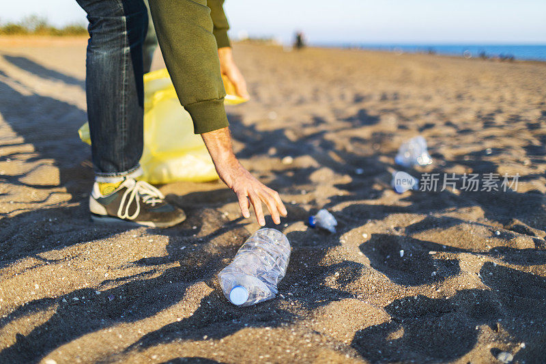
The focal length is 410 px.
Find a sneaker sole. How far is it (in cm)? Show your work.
Pixel: (134, 223)
Edge pixels: (91, 218), (183, 220)
Apparent size = sqrt((183 - 91)**2 + (220 - 218)**2) = 92 px
Real size ~ 24.4 cm
Distance = focal length * real size / apparent size = 410 * 24.4 / 92 = 108.7 cm
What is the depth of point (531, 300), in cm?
85.1
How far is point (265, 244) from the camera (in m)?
0.993
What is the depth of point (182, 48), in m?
0.811
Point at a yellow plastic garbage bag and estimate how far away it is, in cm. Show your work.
Pixel: (170, 135)
Edge pixels: (151, 72), (185, 180)
Apparent size = sqrt((185 - 151)**2 + (180 - 72)**2) = 113 px
Real size ~ 37.6 cm
Distance = focal length * real size / apparent size = 410 * 37.6 / 113 = 136.4 cm
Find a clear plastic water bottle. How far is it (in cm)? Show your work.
Pixel: (256, 268)
Edge pixels: (231, 302), (282, 233)
Apparent size = sqrt((282 - 231)**2 + (302 - 233)**2) = 86 px
Real size ~ 19.5 cm
Distance = focal length * real size / apparent size = 410 * 19.5 / 86 = 93.0 cm
